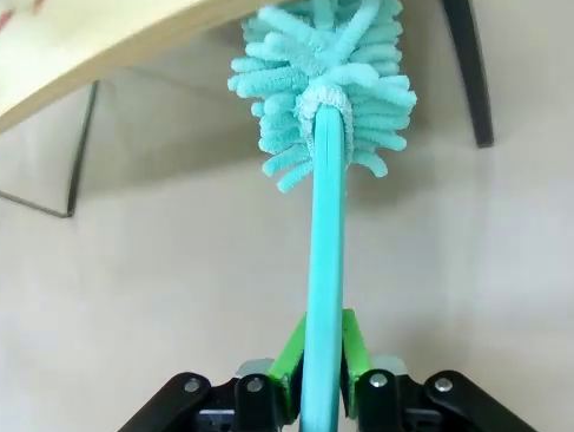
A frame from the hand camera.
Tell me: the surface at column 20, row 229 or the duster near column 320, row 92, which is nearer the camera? duster near column 320, row 92
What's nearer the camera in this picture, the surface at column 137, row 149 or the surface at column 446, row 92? surface at column 446, row 92
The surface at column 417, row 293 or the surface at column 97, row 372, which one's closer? surface at column 417, row 293
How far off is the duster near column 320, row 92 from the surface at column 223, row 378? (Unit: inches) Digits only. 8.8
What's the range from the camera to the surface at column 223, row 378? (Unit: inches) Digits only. 11.3
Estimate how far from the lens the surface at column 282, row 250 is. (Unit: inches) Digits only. 11.4
